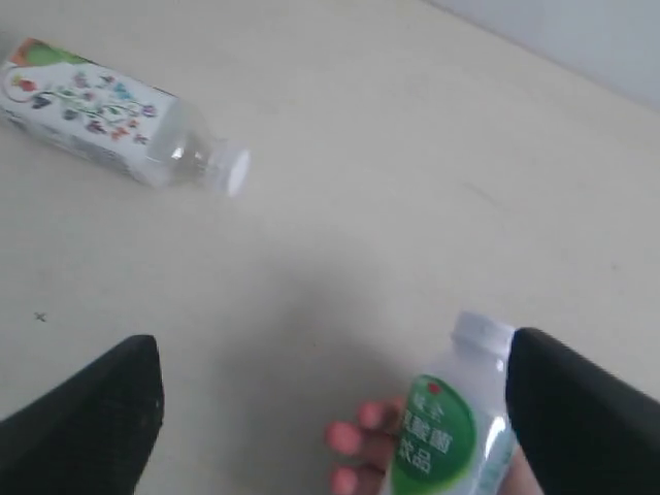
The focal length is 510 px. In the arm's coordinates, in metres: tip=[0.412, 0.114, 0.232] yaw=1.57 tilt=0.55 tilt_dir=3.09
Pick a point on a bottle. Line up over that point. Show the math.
Bottle: pixel (74, 103)
Going straight down, the gripper lands at: (311, 338)
Offset right in the picture: about -0.162 m
Offset up in the picture: about 0.152 m
Picture right, in the arm's axes = (cos(yaw), sin(yaw)) = (cos(1.57), sin(1.57)) = (0.001, 1.000)
Picture up, in the arm's axes = (-sin(yaw), cos(yaw)) = (-1.000, 0.001)
Move = offset right * picture right + offset up * picture up = -0.162 * (0.001, 1.000) + 0.152 * (-1.000, 0.001) = (-0.152, -0.162) m
Goal = tip + move = (0.412, 0.114) + (-0.152, -0.162) = (0.260, -0.048) m
Distance to move = sqrt((-0.152)^2 + (-0.162)^2) = 0.222 m
Lined up already (within 0.02 m)? 0.222 >= 0.02, so no
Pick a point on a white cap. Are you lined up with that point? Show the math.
White cap: pixel (228, 167)
Going straight down, the gripper lands at: (311, 338)
Offset right in the picture: about -0.061 m
Offset up in the picture: about 0.116 m
Picture right, in the arm's axes = (cos(yaw), sin(yaw)) = (cos(1.57), sin(1.57)) = (0.001, 1.000)
Picture up, in the arm's axes = (-sin(yaw), cos(yaw)) = (-1.000, 0.001)
Move = offset right * picture right + offset up * picture up = -0.061 * (0.001, 1.000) + 0.116 * (-1.000, 0.001) = (-0.116, -0.061) m
Goal = tip + move = (0.412, 0.114) + (-0.116, -0.061) = (0.296, 0.053) m
Distance to move = sqrt((-0.116)^2 + (-0.061)^2) = 0.131 m
Lined up (within 0.02 m)? 0.131 >= 0.02, so no
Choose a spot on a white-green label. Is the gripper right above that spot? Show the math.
White-green label: pixel (455, 448)
Going straight down, the gripper lands at: (311, 338)
Offset right in the picture: about 0.054 m
Offset up in the picture: about -0.036 m
Picture right, in the arm's axes = (cos(yaw), sin(yaw)) = (cos(1.57), sin(1.57)) = (0.001, 1.000)
Picture up, in the arm's axes = (-sin(yaw), cos(yaw)) = (-1.000, 0.001)
Move = offset right * picture right + offset up * picture up = 0.054 * (0.001, 1.000) + (-0.036) * (-1.000, 0.001) = (0.036, 0.054) m
Goal = tip + move = (0.412, 0.114) + (0.036, 0.054) = (0.448, 0.168) m
Distance to move = sqrt(0.036^2 + 0.054^2) = 0.065 m
Lined up (within 0.02 m)? 0.065 >= 0.02, so no
